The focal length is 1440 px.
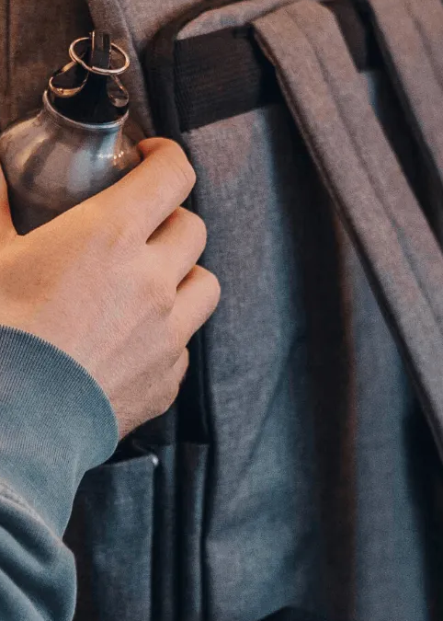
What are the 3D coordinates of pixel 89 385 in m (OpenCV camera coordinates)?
(-0.06, 0.03, 0.61)

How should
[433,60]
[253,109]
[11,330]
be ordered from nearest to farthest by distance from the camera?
[11,330], [253,109], [433,60]

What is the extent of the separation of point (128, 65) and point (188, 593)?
0.91 ft

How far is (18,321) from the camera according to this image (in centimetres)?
61

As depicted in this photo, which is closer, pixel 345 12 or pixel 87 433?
pixel 87 433

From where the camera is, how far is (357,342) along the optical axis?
84 centimetres

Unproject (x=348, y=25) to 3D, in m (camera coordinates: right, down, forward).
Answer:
(0.08, -0.17, 0.87)

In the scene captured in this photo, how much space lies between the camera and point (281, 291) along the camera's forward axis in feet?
2.61

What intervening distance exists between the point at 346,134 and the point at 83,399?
10.4 inches

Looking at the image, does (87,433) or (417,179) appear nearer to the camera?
(87,433)

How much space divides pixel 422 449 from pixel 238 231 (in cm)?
22

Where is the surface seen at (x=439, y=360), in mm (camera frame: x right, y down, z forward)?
(120, 27, 791)

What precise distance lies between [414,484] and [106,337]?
1.08 ft

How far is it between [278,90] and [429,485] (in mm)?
277

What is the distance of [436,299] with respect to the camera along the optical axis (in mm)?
808

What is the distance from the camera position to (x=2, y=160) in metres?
0.70

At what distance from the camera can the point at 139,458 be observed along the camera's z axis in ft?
2.44

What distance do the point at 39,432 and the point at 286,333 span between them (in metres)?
0.25

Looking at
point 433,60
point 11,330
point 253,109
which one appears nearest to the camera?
point 11,330

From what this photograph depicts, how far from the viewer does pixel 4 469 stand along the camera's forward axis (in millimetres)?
566

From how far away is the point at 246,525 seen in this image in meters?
0.78

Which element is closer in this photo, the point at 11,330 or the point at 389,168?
the point at 11,330

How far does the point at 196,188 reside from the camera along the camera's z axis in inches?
28.9
